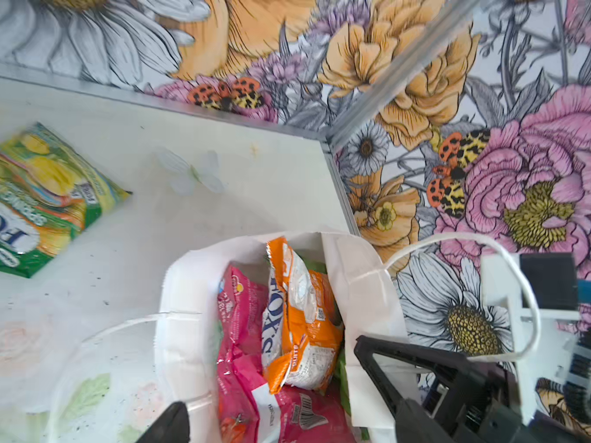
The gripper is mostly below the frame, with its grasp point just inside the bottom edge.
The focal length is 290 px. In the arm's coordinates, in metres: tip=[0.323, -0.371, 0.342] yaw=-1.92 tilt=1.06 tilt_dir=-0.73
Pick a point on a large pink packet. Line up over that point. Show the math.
Large pink packet: at (277, 430)
Spot straight below the gripper: (131, 420)
Offset right in the image ≈ 0.087 m
Offset up in the image ≈ -0.007 m
Image right, in the arm's axes = (cos(yaw), sin(yaw)) = (cos(-1.92), sin(-1.92)) = (-0.342, -0.940)
Image up, in the arm's axes = (-sin(yaw), cos(yaw)) = (0.940, -0.342)
Move = offset right × image right + offset up × image up = 0.087 × (-0.342, -0.940) + (-0.007) × (0.940, -0.342) = (-0.036, -0.079) m
Goal = tip + move = (0.323, -0.371) + (-0.036, -0.079) = (0.287, -0.450) m
Distance to move = √((-0.036)² + (-0.079)²) = 0.087 m
Already lined up (within 0.02 m)? 0.087 ≥ 0.02, so no
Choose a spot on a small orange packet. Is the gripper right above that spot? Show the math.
Small orange packet: at (301, 346)
Spot straight below the gripper: (131, 420)
Offset right in the image ≈ 0.093 m
Offset up in the image ≈ 0.053 m
Image right, in the arm's axes = (cos(yaw), sin(yaw)) = (cos(-1.92), sin(-1.92)) = (-0.342, -0.940)
Image up, in the arm's axes = (-sin(yaw), cos(yaw)) = (0.940, -0.342)
Move = offset right × image right + offset up × image up = 0.093 × (-0.342, -0.940) + 0.053 × (0.940, -0.342) = (0.018, -0.106) m
Goal = tip + move = (0.323, -0.371) + (0.018, -0.106) = (0.341, -0.477) m
Distance to move = √(0.018² + (-0.106)²) = 0.108 m
Lined up (within 0.02 m)? 0.108 ≥ 0.02, so no
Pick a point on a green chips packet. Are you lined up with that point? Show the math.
Green chips packet: at (18, 199)
Spot straight below the gripper: (131, 420)
Offset right in the image ≈ -0.163 m
Offset up in the image ≈ 0.206 m
Image right, in the arm's axes = (cos(yaw), sin(yaw)) = (cos(-1.92), sin(-1.92)) = (-0.342, -0.940)
Image up, in the arm's axes = (-sin(yaw), cos(yaw)) = (0.940, -0.342)
Move = offset right × image right + offset up × image up = -0.163 × (-0.342, -0.940) + 0.206 × (0.940, -0.342) = (0.249, 0.083) m
Goal = tip + move = (0.323, -0.371) + (0.249, 0.083) = (0.572, -0.288) m
Distance to move = √(0.249² + 0.083²) = 0.262 m
Lined up (within 0.02 m)? 0.262 ≥ 0.02, so no
